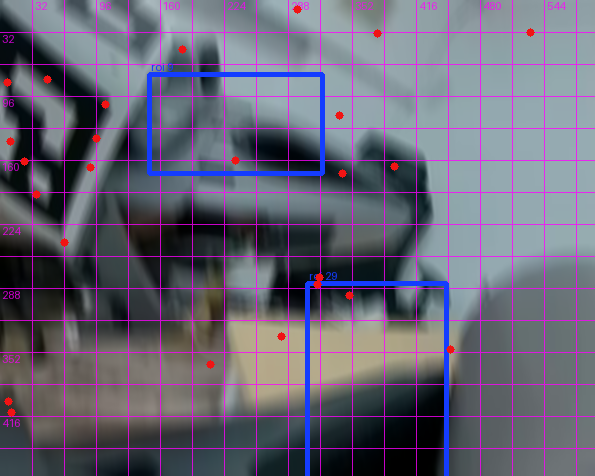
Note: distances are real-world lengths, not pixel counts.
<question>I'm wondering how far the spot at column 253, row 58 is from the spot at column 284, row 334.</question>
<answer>around 4.2ft</answer>
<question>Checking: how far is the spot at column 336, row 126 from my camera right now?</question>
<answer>around 5.2ft</answer>
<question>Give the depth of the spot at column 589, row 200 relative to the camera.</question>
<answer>around 2.5ft</answer>
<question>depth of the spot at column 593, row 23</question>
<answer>around 2.5ft</answer>
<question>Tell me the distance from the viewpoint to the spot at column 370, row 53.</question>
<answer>around 4.8ft</answer>
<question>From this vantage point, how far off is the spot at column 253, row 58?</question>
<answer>around 4.6ft</answer>
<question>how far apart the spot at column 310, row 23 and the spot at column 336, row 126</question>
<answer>around 1.6ft</answer>
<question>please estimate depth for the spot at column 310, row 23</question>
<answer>around 4.4ft</answer>
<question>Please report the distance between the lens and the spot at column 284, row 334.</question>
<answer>around 1.6ft</answer>
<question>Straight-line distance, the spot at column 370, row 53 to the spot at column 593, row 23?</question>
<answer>around 3.4ft</answer>
